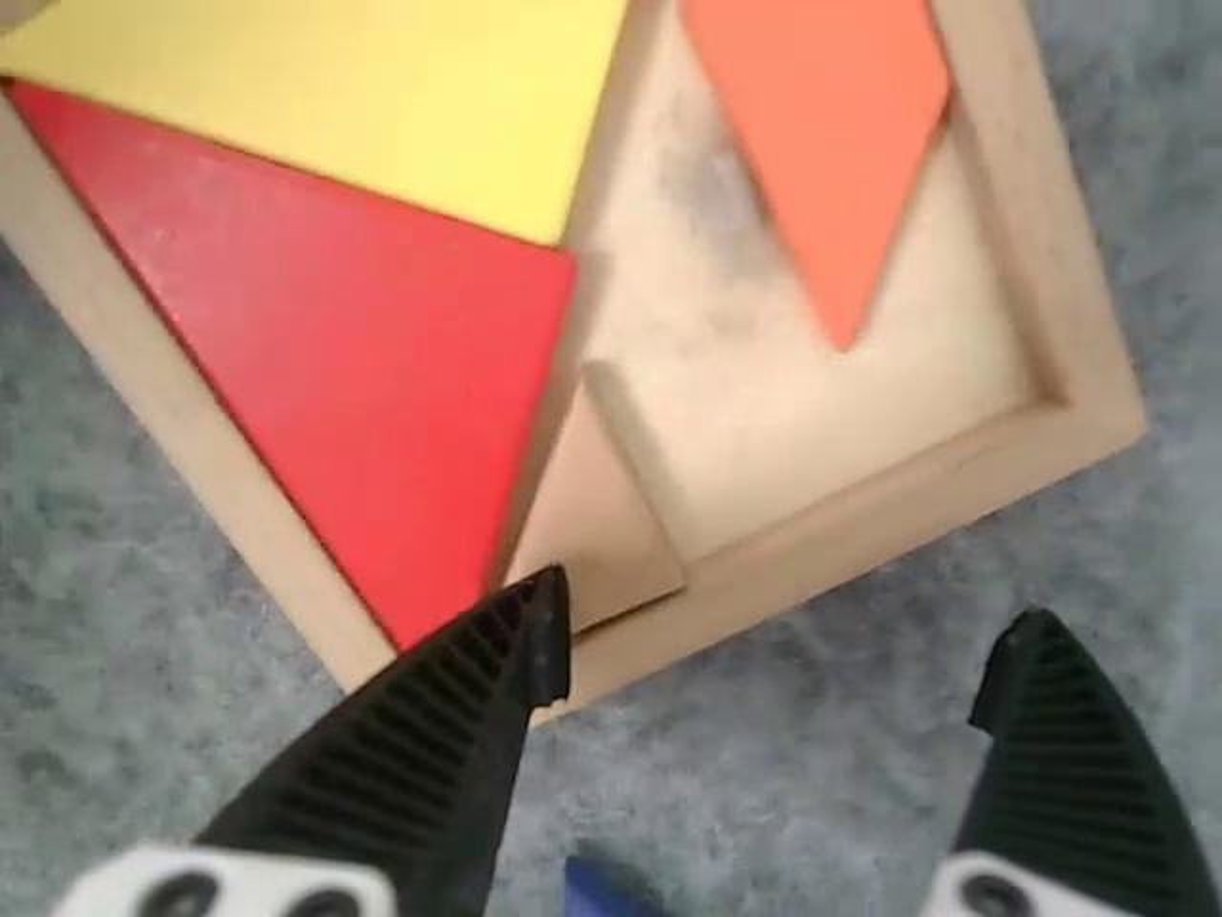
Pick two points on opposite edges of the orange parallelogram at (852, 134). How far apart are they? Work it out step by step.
Actual span ≈ 2.5 cm
Endpoints: (754, 179), (947, 91)
Apparent span = sqrt((947 - 754)^2 + (179 - 91)^2) = 212 px
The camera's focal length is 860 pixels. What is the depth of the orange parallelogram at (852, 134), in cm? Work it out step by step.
Distance from the camera = focal length * actual span / apparent span = 860 * 2.5 / 212 = 10.1 cm
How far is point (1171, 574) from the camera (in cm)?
14.0
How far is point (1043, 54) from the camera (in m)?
0.114
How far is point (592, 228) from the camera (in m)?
0.115
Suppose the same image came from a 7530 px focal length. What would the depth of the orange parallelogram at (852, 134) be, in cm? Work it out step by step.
Distance from the camera = focal length * actual span / apparent span = 7530 * 2.5 / 212 = 88.8 cm
